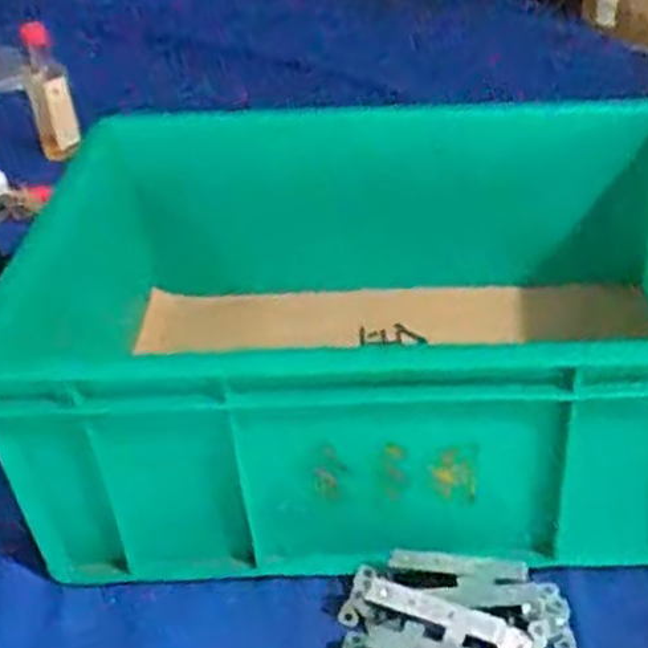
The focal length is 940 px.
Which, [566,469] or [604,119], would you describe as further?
[604,119]

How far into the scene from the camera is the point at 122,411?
435mm

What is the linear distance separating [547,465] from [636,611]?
0.321 feet

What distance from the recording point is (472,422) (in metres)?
0.433

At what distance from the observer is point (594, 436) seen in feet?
1.434

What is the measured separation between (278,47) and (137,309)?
51.2 cm

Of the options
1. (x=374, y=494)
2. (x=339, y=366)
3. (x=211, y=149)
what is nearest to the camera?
(x=339, y=366)

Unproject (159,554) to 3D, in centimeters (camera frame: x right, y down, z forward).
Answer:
(-8.7, 12.2, 49.9)

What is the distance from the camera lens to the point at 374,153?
25.67 inches

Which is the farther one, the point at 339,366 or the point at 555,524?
the point at 555,524

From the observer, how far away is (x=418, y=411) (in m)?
0.428

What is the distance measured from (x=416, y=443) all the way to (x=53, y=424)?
0.166 meters

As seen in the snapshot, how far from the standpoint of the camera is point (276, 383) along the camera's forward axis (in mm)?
424

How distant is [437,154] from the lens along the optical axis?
0.655m

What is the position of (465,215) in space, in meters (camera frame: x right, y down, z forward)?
(0.105, -0.079, 0.704)

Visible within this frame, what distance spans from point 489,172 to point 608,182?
3.36 inches

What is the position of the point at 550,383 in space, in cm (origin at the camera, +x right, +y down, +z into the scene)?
(10.2, 2.7, 41.9)

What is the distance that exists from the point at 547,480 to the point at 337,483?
0.343ft

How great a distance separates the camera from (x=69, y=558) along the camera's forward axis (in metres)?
0.499

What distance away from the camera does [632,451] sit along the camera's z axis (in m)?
0.443

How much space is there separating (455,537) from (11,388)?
0.737 ft

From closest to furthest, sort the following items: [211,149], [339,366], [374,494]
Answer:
1. [339,366]
2. [374,494]
3. [211,149]

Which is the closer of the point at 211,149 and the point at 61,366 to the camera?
the point at 61,366
